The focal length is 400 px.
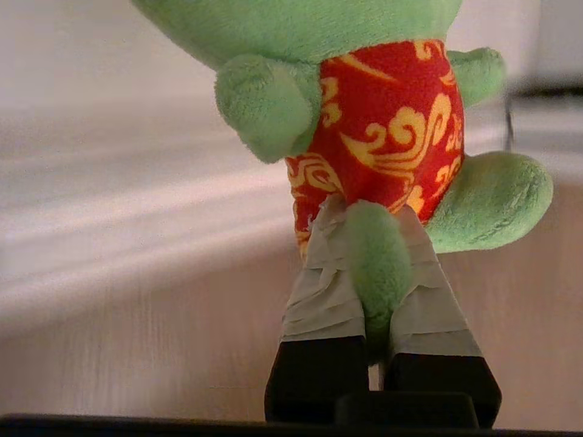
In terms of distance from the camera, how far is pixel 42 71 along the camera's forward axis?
0.225 m

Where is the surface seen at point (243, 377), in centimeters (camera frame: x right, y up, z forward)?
(-4.8, -16.1, 40.3)

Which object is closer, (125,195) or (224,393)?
(125,195)

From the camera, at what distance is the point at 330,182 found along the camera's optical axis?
12.7 cm

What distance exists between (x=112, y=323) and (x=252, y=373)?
0.486 ft

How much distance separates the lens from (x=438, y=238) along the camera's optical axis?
0.142 meters

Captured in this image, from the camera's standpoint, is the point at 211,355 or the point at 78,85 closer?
the point at 78,85

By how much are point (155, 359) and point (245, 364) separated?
3.54 inches

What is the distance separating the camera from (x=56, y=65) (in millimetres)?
227

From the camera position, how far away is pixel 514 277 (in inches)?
25.52

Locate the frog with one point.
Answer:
(387,115)

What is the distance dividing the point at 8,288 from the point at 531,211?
0.911ft

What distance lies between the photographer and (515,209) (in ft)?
0.432

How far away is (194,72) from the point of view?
0.260 metres

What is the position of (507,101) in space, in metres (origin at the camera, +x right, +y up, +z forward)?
(0.248, 0.134, 0.430)

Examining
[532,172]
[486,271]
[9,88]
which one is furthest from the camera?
[486,271]

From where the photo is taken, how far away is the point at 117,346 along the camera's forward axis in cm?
33.8

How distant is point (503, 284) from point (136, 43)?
0.637 m
